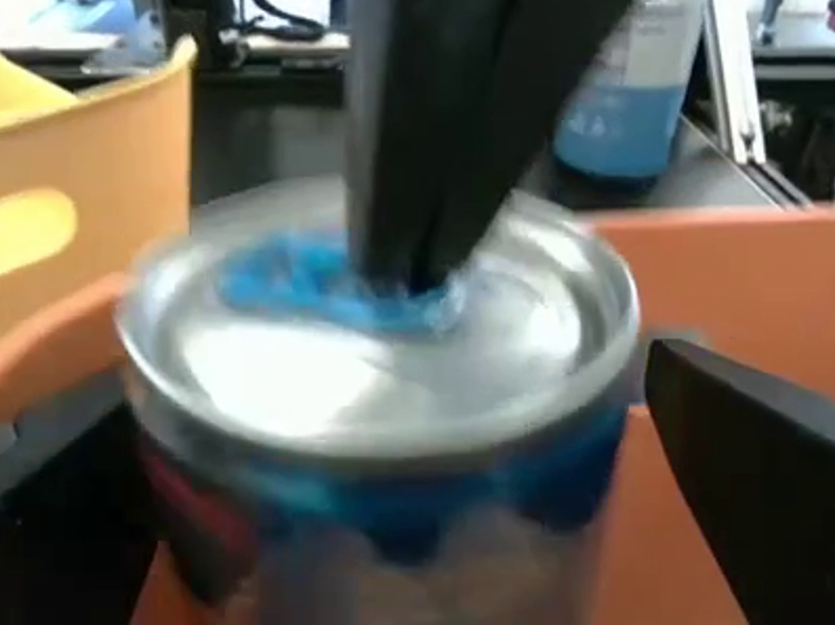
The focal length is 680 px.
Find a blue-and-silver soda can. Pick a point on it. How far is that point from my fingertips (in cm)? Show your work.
Where the fingertips would meet: pixel (430, 372), depth ~ 11.0 cm
Blue-and-silver soda can: pixel (381, 459), depth ~ 6.1 cm
Ahead = object depth - fingertip depth = 6.1 - 11.0 = -4.9 cm
Right of the fingertips ~ -0.9 cm
Down from the fingertips ~ -0.1 cm
Distance = sqrt(ahead**2 + right**2 + down**2) = sqrt((-4.9)**2 + (-0.9)**2 + (-0.1)**2) = 5.0 cm
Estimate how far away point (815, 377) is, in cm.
12.7
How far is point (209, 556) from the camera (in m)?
0.071
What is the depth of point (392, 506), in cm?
6.3
